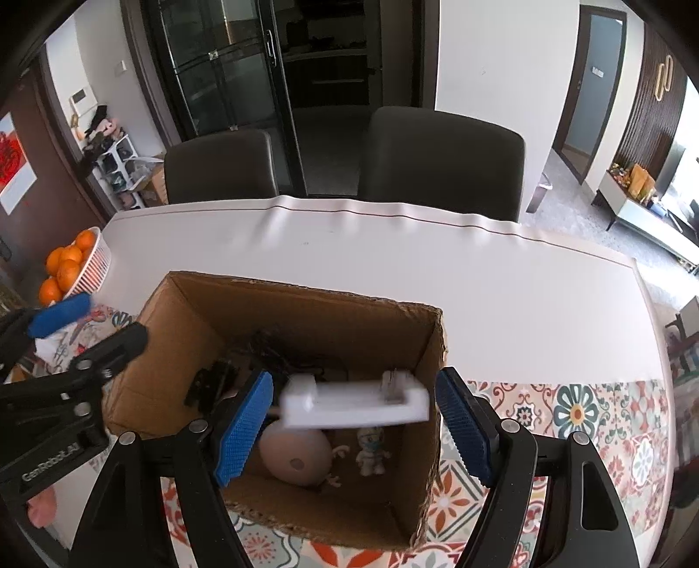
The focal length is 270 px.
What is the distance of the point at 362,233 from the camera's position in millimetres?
416

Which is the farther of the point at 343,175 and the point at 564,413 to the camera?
the point at 343,175

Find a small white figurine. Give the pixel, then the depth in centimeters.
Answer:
(371, 452), 22.4 centimeters

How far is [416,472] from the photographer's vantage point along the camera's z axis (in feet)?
0.463

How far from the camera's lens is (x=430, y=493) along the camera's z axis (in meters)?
0.106

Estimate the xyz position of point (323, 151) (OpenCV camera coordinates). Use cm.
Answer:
(-24.2, -123.0, 196.6)

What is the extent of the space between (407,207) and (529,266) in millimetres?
231

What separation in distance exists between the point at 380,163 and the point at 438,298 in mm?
380

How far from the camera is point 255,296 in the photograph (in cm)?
19.6

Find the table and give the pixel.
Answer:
[503, 280]

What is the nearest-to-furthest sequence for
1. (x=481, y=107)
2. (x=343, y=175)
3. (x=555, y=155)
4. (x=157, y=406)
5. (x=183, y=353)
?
(x=157, y=406), (x=183, y=353), (x=481, y=107), (x=343, y=175), (x=555, y=155)

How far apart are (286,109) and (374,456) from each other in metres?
1.481

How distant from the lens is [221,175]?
20.28 inches

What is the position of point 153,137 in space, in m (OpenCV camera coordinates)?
(-1.279, -1.045, 1.118)

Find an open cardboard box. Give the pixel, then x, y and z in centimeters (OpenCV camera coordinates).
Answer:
[305,315], at (-3.6, 1.1, 20.2)

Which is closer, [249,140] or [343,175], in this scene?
[249,140]

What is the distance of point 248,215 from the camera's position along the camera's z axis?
18.39 inches

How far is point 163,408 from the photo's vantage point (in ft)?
0.644

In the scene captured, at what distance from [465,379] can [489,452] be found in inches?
9.57

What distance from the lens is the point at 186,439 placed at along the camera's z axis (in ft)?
0.214
